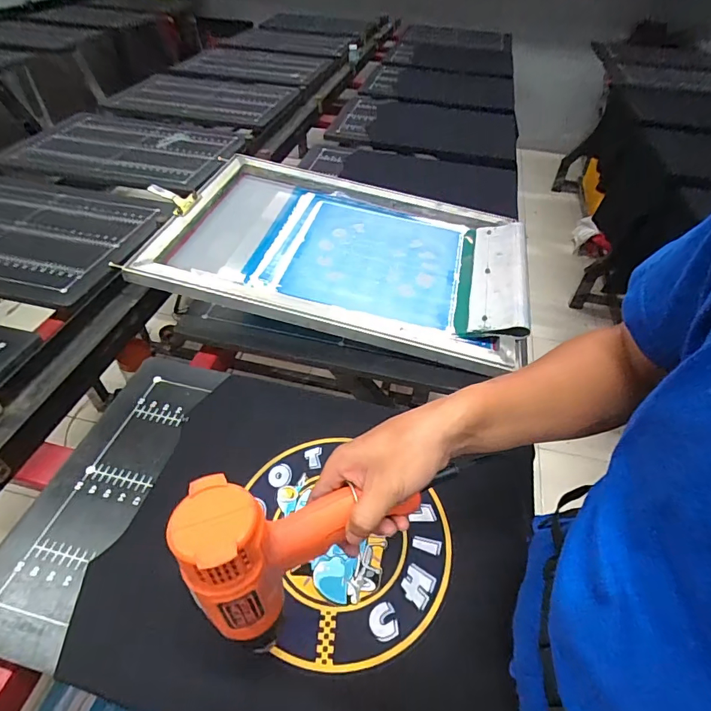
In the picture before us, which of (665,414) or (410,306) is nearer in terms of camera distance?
(665,414)

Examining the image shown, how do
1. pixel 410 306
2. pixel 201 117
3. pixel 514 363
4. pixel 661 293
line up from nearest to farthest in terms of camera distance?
1. pixel 661 293
2. pixel 514 363
3. pixel 410 306
4. pixel 201 117

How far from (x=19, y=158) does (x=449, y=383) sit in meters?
1.343

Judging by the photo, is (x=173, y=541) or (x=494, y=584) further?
(x=494, y=584)

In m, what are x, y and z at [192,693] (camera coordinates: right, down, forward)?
(-0.152, 0.315, 0.416)

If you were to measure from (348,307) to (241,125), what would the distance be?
3.649ft

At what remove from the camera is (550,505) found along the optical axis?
697 mm

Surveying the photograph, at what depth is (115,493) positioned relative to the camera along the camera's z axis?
1.839 ft

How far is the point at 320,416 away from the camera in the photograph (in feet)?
2.204

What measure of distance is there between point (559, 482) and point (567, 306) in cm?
190.5

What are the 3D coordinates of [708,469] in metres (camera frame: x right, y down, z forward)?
(0.188, 0.061, 0.237)

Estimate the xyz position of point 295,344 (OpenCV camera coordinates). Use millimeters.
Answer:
(-103, -19, 761)

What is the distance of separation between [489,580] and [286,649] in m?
0.234

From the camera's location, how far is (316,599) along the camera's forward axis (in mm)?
481

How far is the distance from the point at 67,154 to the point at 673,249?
1.491 metres

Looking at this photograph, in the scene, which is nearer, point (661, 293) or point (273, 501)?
point (661, 293)

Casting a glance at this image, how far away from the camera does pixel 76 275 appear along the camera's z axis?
2.885 feet

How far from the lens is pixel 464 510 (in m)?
0.542

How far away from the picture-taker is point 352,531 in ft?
1.083

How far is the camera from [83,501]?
554 millimetres

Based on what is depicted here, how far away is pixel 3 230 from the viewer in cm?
101.1

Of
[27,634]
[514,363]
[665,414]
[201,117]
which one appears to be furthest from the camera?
[201,117]

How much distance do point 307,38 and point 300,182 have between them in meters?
1.549
